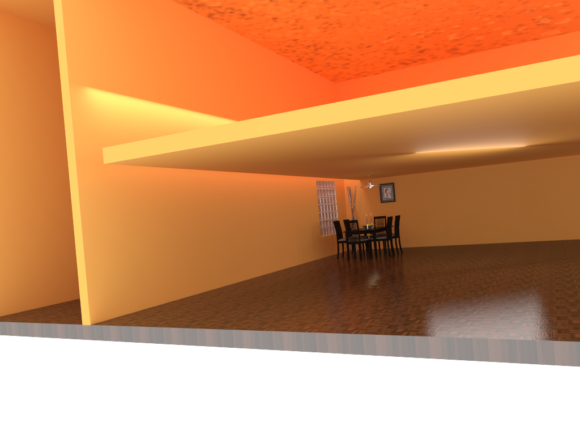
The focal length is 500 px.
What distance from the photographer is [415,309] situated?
4817mm

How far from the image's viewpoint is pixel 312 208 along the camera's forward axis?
10.8m

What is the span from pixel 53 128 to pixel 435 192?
8.01 metres

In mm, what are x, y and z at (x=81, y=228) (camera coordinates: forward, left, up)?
(5489, 2281, -121)

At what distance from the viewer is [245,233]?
839cm

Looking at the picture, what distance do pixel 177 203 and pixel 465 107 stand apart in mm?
4255

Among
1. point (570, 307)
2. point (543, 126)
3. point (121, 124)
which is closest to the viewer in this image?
point (570, 307)

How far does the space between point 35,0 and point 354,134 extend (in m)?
5.02

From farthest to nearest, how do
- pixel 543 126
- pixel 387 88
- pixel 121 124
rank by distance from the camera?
pixel 387 88
pixel 121 124
pixel 543 126

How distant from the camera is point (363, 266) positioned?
877 centimetres

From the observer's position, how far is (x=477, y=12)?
340 inches

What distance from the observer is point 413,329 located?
13.3ft

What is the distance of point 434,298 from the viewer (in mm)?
5301

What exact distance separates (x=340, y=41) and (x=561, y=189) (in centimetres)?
548

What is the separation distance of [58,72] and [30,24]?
0.74 m

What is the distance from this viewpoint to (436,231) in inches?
456

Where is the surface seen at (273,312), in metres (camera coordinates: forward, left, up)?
(5.30, 0.18, -1.00)

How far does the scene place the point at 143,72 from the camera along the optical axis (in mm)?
6522

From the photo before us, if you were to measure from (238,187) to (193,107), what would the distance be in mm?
1563

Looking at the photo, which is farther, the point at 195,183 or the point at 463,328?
the point at 195,183

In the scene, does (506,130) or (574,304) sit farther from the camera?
(506,130)

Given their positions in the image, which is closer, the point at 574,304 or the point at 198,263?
the point at 574,304

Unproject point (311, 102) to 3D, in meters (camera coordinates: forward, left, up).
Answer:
(11.19, -0.49, 2.56)
